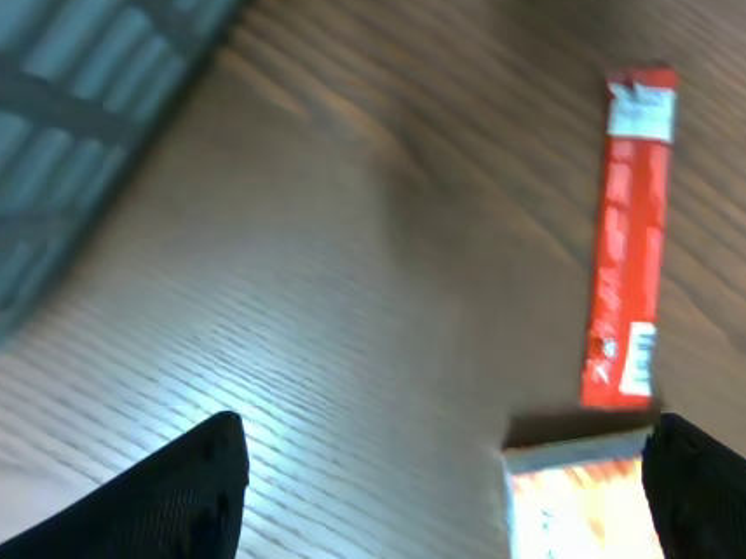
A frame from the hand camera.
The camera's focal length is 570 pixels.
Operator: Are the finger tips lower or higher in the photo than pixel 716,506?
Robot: Higher.
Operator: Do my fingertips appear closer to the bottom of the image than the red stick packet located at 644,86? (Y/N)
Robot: Y.
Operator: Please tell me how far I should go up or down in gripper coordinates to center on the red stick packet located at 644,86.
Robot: Up 0.9 inches.
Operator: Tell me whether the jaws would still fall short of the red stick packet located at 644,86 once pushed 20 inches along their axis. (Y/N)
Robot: N.
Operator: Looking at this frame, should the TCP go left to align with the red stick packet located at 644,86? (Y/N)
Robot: N.
